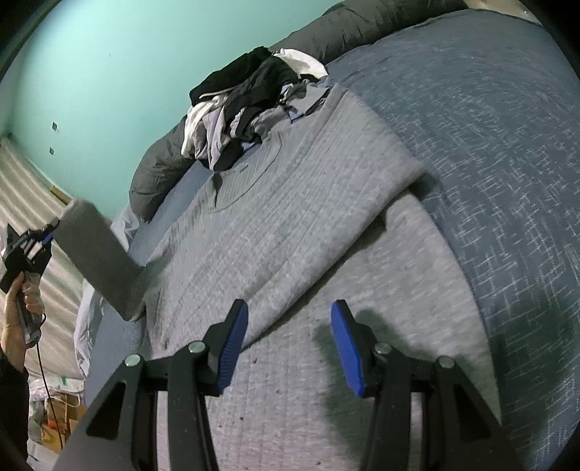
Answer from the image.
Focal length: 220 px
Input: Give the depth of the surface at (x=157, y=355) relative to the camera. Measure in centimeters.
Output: 26.7 cm
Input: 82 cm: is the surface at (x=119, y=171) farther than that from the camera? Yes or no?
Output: Yes
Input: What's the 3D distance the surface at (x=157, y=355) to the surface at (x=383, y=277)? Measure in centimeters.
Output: 32.8 cm
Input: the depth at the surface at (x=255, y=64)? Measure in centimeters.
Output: 42.5 cm
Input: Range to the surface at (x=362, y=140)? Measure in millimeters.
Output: 178 mm
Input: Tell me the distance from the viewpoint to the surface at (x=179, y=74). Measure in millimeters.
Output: 749 mm
